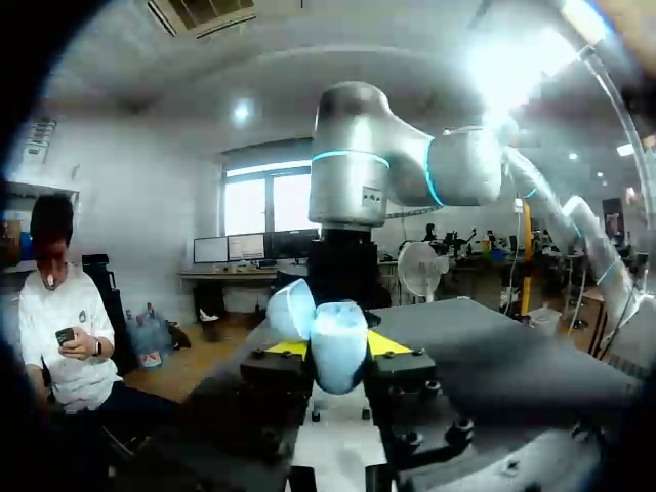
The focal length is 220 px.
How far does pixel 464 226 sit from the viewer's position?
2618 millimetres

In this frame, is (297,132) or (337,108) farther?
(297,132)

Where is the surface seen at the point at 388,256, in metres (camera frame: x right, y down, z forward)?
(0.631, 0.074, 2.611)

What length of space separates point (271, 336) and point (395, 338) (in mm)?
293

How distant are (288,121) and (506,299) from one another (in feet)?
9.923

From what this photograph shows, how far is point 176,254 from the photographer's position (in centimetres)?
219.8

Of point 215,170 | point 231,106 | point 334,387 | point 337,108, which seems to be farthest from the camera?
point 215,170

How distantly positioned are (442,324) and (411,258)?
0.767 meters

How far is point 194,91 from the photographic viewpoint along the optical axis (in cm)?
142.5

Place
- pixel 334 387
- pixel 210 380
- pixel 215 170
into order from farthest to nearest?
pixel 215 170 > pixel 210 380 > pixel 334 387

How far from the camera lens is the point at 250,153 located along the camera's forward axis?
2862 mm

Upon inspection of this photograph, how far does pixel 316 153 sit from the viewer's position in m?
0.231

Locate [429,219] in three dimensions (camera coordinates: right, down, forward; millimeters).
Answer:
(1233, -414, 2685)

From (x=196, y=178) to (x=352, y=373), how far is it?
3.419 m

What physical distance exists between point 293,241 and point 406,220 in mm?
1474

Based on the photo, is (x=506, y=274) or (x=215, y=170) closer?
(x=506, y=274)

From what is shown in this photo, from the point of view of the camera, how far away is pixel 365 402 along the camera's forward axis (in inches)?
9.02

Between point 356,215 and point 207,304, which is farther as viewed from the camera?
point 207,304

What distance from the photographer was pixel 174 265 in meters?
2.145

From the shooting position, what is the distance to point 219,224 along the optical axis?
289.0cm

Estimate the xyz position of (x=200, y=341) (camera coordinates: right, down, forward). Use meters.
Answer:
(-1.462, 0.970, 1.808)

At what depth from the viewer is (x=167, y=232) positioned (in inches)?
80.32

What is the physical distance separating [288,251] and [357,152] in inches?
95.97
